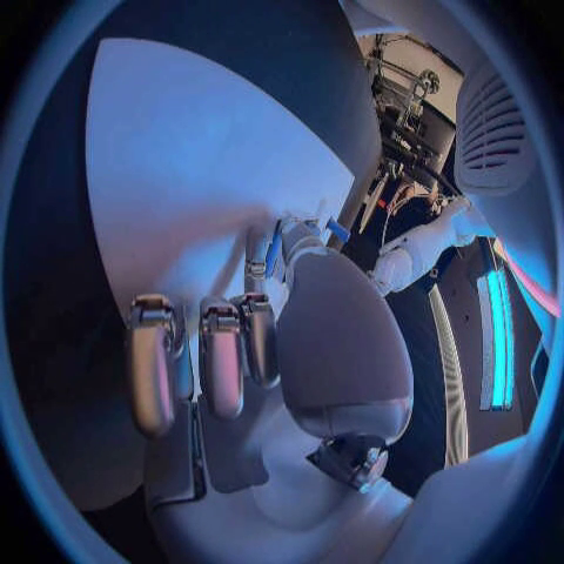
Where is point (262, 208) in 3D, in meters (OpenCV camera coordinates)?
(-0.012, -0.047, 0.123)

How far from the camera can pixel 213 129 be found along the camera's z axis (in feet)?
0.200

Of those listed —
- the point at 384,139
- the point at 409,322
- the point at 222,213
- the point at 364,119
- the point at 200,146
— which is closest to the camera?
the point at 200,146

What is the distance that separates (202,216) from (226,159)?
30 mm

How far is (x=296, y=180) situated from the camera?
0.456 ft

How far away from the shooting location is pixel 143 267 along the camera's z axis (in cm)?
6.5

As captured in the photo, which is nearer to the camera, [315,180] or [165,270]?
[165,270]

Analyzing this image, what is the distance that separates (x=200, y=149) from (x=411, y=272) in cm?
52.8

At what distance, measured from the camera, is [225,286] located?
13.3 centimetres

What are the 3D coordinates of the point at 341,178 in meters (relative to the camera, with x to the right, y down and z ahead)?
(0.107, -0.140, 0.232)

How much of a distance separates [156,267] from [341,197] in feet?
1.028

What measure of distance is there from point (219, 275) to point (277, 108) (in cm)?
10.7

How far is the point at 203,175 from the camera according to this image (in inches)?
2.78

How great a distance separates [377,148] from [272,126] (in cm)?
50.6

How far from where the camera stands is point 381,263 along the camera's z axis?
0.400 m

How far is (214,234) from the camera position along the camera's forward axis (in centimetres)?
9.7

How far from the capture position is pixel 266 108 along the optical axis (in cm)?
7.5

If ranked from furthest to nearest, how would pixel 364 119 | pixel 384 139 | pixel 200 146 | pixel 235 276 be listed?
1. pixel 384 139
2. pixel 364 119
3. pixel 235 276
4. pixel 200 146

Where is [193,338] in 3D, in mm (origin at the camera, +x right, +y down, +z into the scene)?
(-76, 41, 127)

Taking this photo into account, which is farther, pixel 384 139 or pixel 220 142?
pixel 384 139

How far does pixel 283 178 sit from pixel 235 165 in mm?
52

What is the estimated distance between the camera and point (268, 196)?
12.1 cm
